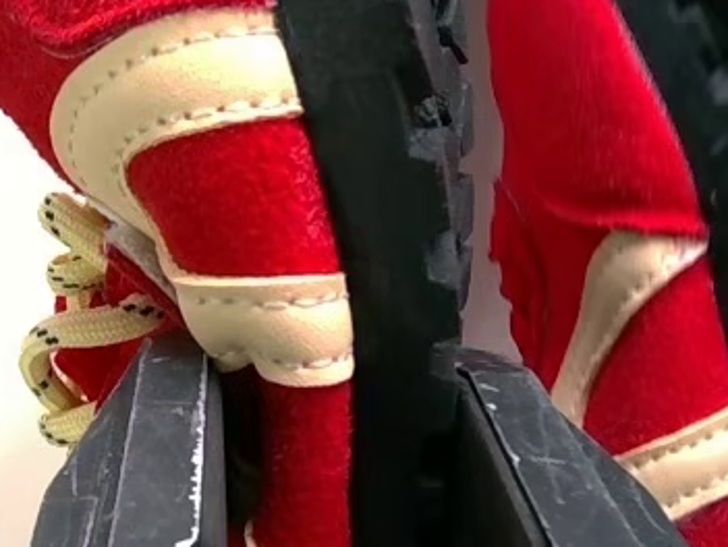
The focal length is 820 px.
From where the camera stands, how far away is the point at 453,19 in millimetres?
85

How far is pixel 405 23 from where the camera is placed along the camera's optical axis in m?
0.070

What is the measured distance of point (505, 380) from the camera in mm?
82

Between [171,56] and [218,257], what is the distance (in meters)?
0.017

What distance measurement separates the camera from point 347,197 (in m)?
0.072

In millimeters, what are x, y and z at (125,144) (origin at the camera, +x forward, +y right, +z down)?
(70, -21, -11)

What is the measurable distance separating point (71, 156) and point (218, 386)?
0.025 metres

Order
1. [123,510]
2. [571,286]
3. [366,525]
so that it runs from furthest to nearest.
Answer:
[571,286] → [366,525] → [123,510]

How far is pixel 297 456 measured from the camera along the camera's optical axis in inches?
2.99

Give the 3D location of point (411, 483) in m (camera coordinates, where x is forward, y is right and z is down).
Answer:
(0.079, 0.005, 0.020)

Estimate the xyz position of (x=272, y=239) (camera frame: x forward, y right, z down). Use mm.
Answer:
(71, -8, -3)

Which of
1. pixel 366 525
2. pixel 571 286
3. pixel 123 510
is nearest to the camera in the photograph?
pixel 123 510

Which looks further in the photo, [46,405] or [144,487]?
[46,405]

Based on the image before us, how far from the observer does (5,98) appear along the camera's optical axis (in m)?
0.079

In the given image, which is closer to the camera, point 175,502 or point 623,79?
point 175,502

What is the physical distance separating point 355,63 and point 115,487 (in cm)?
4.0

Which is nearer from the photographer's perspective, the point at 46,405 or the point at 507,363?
the point at 507,363

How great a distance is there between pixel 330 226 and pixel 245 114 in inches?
0.48

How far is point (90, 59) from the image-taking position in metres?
0.069

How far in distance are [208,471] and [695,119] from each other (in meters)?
0.073

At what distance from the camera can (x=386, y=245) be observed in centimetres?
7.3

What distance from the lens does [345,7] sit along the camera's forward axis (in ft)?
0.229

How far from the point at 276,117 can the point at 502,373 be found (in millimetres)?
34
